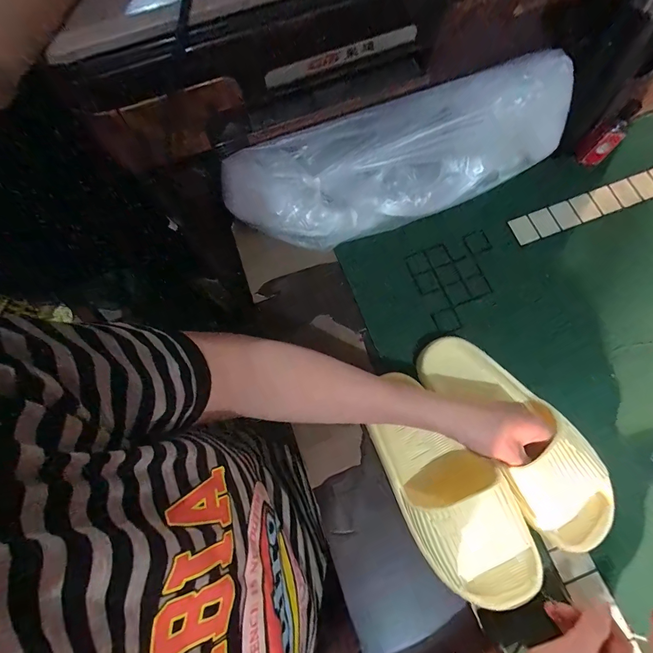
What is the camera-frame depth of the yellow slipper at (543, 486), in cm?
38.5
